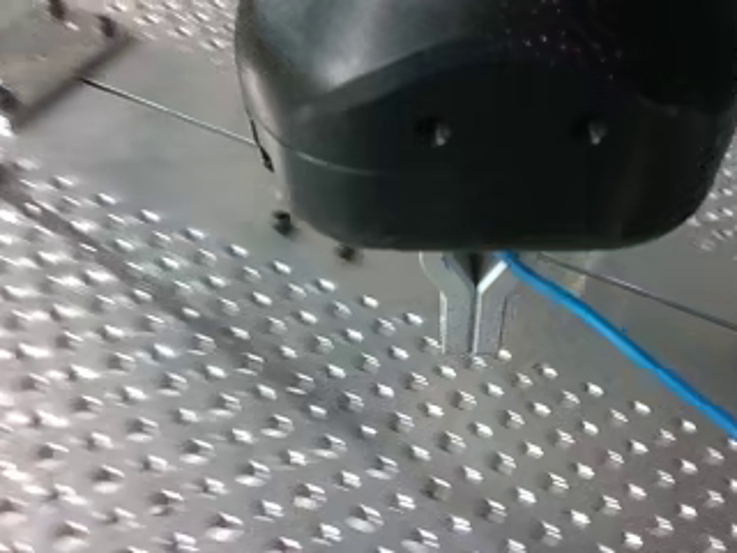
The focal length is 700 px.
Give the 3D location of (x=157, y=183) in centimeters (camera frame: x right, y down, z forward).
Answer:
(-9.4, -4.2, 32.4)

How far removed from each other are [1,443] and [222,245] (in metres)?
0.11

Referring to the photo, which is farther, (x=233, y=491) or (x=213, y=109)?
(x=213, y=109)

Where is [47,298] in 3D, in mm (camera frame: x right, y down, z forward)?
(-120, 8, 273)

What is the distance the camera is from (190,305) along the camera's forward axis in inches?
11.06

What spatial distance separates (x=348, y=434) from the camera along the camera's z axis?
9.94 inches

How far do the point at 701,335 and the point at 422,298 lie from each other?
133mm

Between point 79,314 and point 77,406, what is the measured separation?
0.04 m

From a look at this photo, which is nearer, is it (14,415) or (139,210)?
(14,415)

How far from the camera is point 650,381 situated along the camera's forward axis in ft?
0.96

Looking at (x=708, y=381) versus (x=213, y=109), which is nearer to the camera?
(x=708, y=381)

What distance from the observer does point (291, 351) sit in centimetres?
27.4

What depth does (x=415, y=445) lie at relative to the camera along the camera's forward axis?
0.25 metres

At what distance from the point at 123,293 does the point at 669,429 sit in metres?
0.22

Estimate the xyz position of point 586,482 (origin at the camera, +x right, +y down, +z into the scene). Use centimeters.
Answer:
(8.1, 7.6, 25.4)

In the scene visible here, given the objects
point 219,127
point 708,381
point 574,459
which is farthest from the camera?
point 219,127

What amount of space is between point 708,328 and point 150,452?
0.25 metres

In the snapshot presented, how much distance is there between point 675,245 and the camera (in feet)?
1.18

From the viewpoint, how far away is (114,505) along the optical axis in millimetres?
223

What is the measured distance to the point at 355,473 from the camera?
0.796ft

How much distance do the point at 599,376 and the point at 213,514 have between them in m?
0.16

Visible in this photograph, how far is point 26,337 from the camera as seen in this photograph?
26.0cm

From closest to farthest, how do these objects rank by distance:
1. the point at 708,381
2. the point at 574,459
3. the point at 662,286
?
1. the point at 574,459
2. the point at 708,381
3. the point at 662,286
